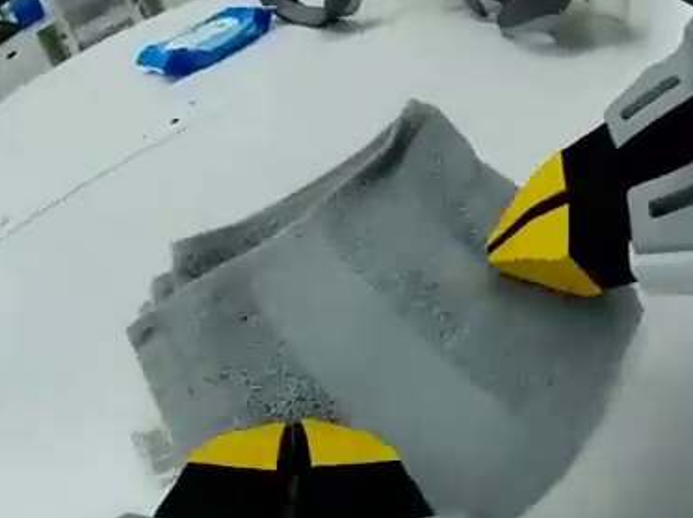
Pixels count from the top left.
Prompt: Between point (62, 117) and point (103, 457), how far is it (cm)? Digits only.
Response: 47.1

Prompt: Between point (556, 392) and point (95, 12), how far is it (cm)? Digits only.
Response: 272.0

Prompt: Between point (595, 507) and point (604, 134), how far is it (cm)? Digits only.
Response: 14.9

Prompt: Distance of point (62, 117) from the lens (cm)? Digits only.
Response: 40.6

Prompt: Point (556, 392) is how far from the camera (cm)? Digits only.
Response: 13.4

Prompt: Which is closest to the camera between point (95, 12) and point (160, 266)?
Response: point (160, 266)

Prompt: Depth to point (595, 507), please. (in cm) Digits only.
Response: 11.7

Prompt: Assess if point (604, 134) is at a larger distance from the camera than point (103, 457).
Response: no

